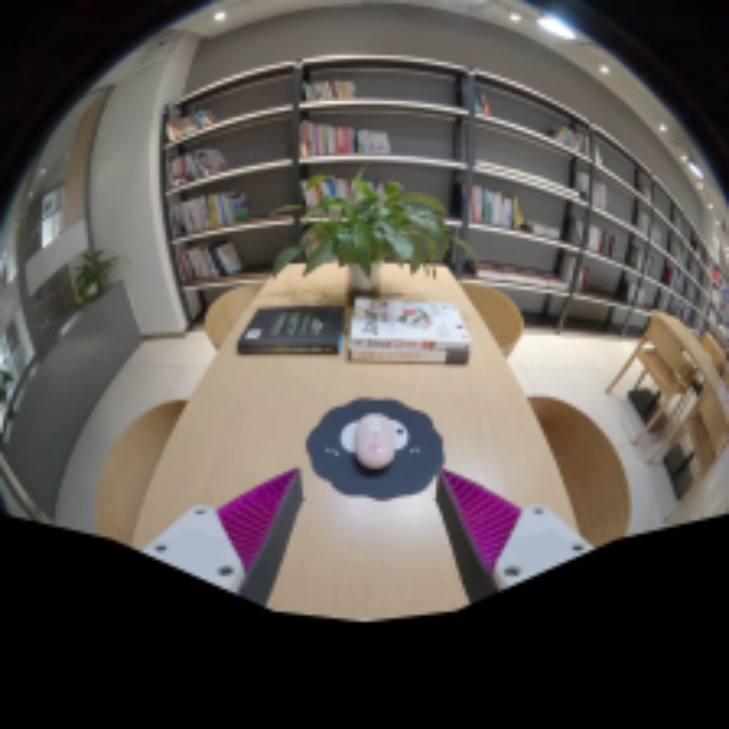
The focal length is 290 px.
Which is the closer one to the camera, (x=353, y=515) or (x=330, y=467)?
(x=353, y=515)

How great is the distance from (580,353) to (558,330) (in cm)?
31.1

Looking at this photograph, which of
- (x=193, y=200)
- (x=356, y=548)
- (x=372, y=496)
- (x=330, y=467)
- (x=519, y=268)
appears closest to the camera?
(x=356, y=548)

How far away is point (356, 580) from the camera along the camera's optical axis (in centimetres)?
27.6

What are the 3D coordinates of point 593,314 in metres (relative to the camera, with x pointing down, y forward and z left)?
(-0.553, 2.352, -2.547)

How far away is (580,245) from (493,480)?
2334mm

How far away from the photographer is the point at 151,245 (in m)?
1.611

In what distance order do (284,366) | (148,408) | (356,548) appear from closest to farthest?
1. (356,548)
2. (284,366)
3. (148,408)

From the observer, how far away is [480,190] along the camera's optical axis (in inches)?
64.02

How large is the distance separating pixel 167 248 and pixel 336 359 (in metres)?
2.092

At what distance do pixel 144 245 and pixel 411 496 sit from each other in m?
2.489

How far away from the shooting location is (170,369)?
1841mm

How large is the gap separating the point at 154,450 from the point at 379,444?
538 millimetres

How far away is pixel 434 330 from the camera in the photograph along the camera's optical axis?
62.9 cm

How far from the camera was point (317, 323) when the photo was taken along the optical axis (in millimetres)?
690

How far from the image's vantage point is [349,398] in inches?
20.98

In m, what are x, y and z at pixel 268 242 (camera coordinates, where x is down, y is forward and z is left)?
(-0.993, 2.091, 0.791)

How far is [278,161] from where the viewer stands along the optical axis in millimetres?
1442

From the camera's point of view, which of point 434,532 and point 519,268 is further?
point 519,268

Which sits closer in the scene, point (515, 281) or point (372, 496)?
point (372, 496)

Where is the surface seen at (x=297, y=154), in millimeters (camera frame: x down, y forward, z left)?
(-1357, 1437, 438)

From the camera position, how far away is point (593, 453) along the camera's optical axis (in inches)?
17.77

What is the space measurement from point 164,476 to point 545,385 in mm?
2053
